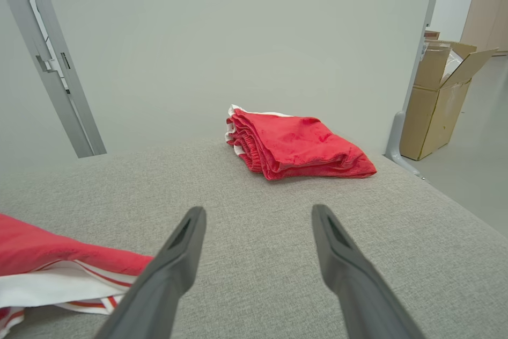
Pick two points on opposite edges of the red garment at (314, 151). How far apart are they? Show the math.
Physical size: about 21.6 cm
Edge pixels: (226, 138), (369, 160)
Size in pixels = sqrt((369 - 226)^2 + (160 - 138)^2) = 145 px
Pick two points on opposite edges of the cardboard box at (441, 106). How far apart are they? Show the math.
Physical size: about 43.9 cm
Edge pixels: (427, 154), (461, 44)
Size in pixels = sqrt((461 - 427)^2 + (154 - 44)^2) = 115 px
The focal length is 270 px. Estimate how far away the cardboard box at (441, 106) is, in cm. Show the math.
Depth = focal length * physical size / size in pixels = 270 * 43.9 / 115 = 103.1 cm
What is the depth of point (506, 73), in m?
2.387
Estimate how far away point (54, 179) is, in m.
0.363
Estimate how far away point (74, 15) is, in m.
0.551
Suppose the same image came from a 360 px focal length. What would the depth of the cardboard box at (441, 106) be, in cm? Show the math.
Depth = focal length * physical size / size in pixels = 360 * 43.9 / 115 = 137.4 cm
